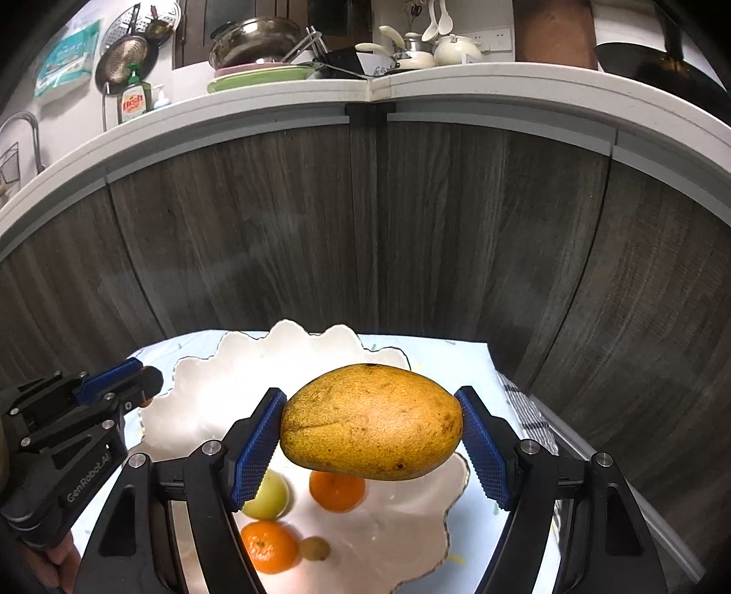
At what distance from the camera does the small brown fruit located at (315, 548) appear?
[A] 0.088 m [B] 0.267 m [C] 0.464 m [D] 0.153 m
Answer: D
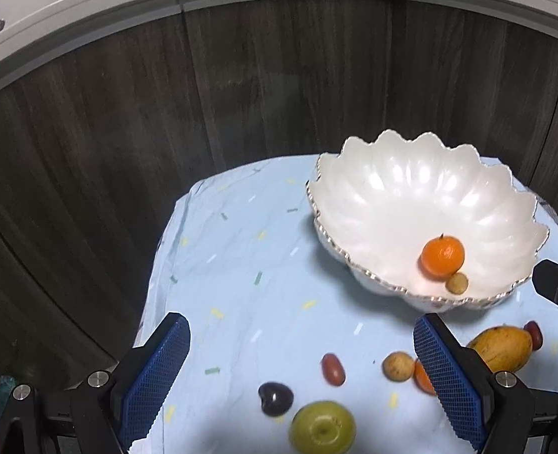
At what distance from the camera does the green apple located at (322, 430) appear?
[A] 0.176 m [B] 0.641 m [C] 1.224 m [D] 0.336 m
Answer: A
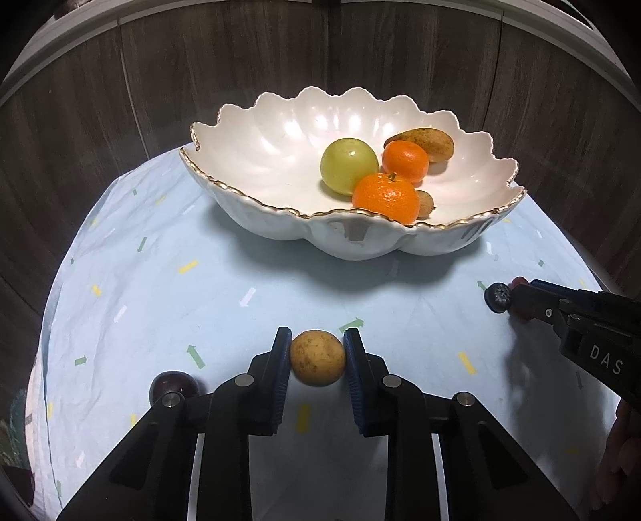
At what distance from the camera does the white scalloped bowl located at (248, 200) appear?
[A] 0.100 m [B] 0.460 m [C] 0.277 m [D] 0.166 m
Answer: A
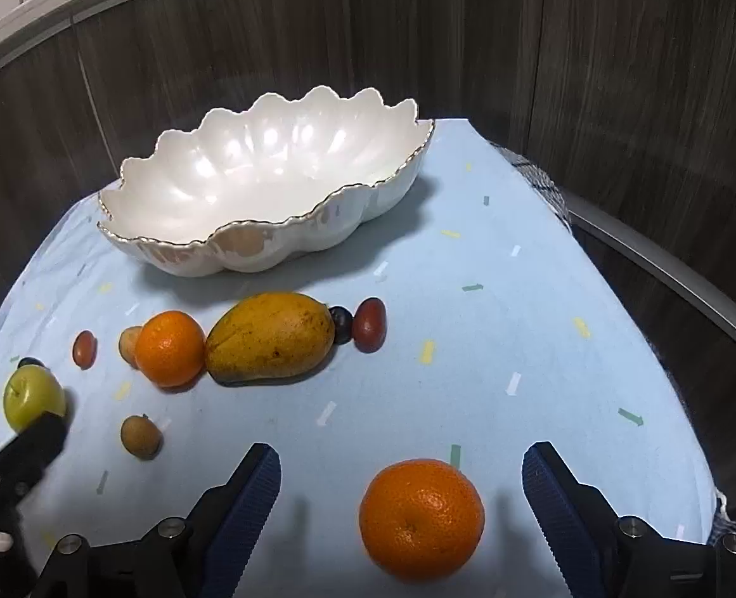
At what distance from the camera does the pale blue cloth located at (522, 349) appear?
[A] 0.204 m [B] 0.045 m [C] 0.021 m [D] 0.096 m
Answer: A
